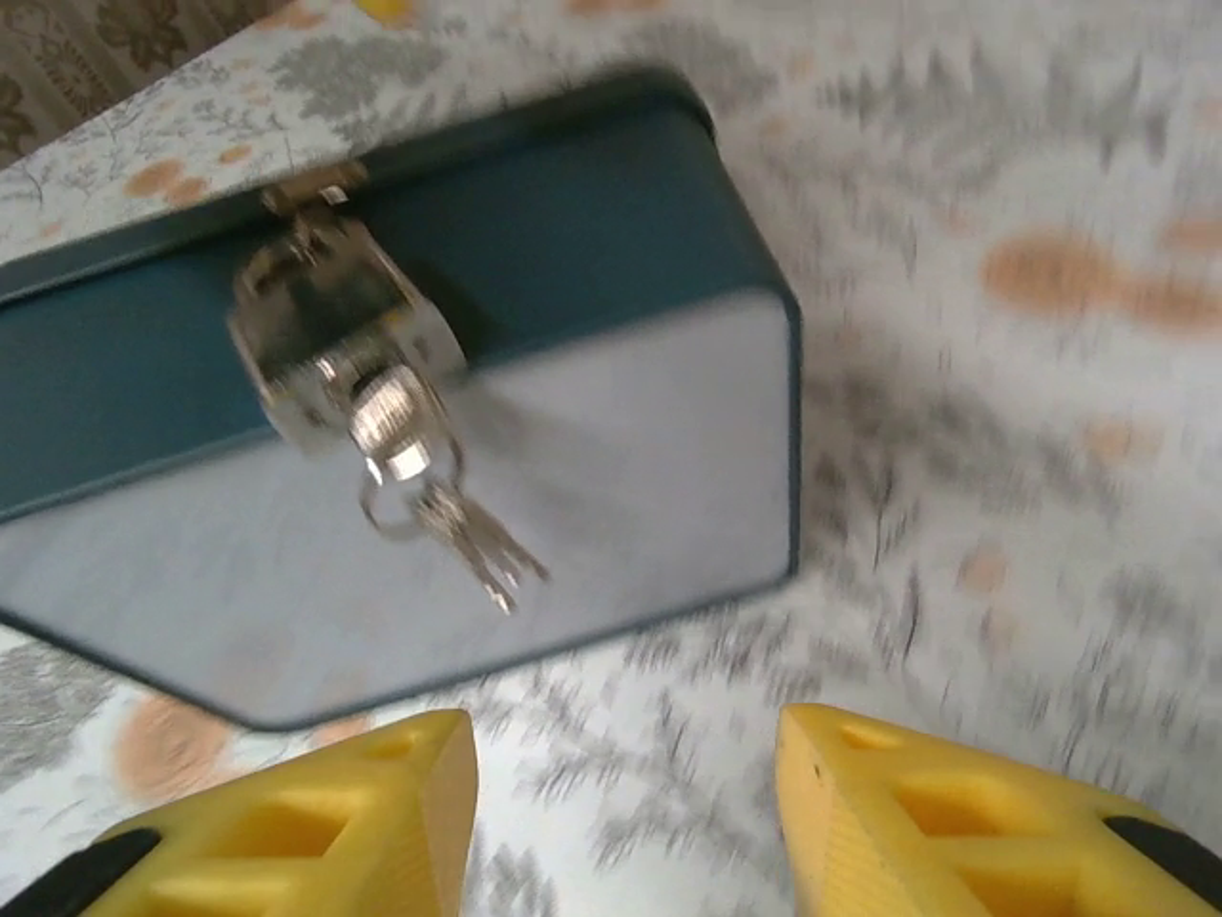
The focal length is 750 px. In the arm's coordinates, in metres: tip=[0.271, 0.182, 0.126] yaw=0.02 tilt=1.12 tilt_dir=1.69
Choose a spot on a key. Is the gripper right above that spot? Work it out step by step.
Key: pixel (451, 516)
Spot straight below the gripper: (717, 886)
Gap right in the picture ≈ -0.027 m
Gap up in the picture ≈ 0.037 m
Picture right, in the arm's axes = (cos(yaw), sin(yaw)) = (cos(0.02), sin(0.02)) = (1.000, 0.020)
Picture up, in the arm's axes = (-sin(yaw), cos(yaw)) = (-0.020, 1.000)
Move = gap right · picture right + gap up · picture up = -0.027 · (1.000, 0.020) + 0.037 · (-0.020, 1.000) = (-0.028, 0.036) m
New position = tip + move = (0.271, 0.182) + (-0.028, 0.036) = (0.243, 0.218) m
Distance to move = √((-0.028)² + 0.036²) = 0.046 m
Lined up (within 0.02 m)? 0.046 ≥ 0.02, so no
